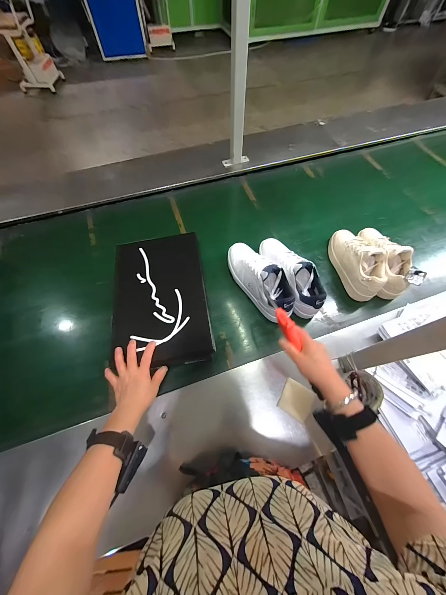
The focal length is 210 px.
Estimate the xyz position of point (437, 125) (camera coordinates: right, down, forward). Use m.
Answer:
(1.042, -0.835, 1.042)

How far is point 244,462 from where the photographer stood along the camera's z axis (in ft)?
1.364

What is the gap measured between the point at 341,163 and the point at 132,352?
1137mm

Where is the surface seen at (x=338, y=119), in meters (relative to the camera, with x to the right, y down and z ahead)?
(0.556, -0.862, 1.038)

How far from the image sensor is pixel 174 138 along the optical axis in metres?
1.961

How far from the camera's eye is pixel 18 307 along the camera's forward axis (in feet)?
2.528

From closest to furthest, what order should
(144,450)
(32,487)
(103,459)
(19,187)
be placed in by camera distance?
(103,459) → (144,450) → (32,487) → (19,187)

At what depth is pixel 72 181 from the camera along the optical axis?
89.1 cm

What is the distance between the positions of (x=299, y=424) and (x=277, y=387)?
0.290 feet

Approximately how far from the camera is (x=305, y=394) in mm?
506

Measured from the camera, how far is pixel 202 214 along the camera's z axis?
1076 millimetres

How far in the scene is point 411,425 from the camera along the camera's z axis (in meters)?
0.490

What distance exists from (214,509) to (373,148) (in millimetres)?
1391

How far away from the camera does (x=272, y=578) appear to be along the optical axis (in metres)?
0.171

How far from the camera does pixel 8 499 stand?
43.5cm

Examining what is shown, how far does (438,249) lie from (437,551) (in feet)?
3.007

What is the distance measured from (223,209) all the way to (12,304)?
3.057 feet

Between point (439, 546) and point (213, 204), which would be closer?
point (439, 546)

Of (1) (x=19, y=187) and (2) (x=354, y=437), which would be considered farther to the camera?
(1) (x=19, y=187)

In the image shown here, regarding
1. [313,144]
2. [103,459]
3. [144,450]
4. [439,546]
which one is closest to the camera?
[439,546]

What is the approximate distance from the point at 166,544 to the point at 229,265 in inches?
23.86

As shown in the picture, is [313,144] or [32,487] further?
[313,144]

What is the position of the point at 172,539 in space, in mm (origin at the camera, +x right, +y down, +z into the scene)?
(-48, 229, 203)
